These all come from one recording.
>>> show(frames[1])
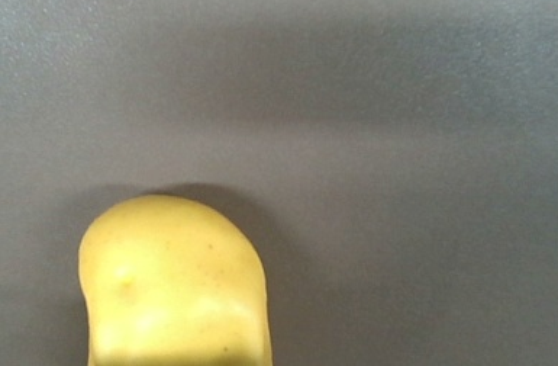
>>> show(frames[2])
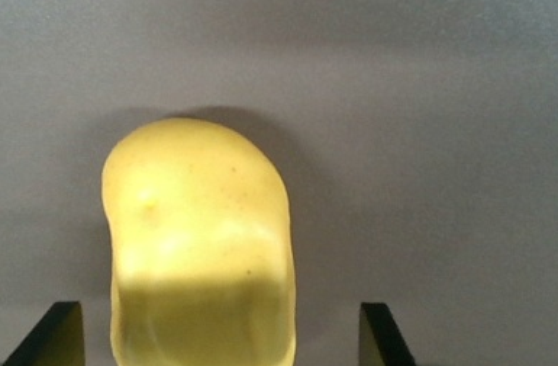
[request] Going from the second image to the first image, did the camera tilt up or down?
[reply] up
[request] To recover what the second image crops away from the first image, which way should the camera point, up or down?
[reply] up
